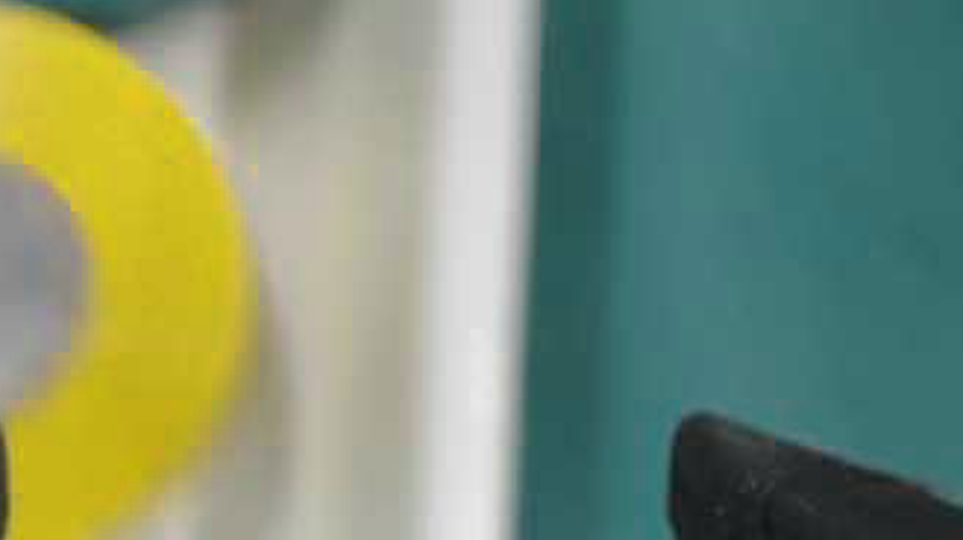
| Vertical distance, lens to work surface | 9 inches |
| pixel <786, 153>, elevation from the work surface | 0 inches |
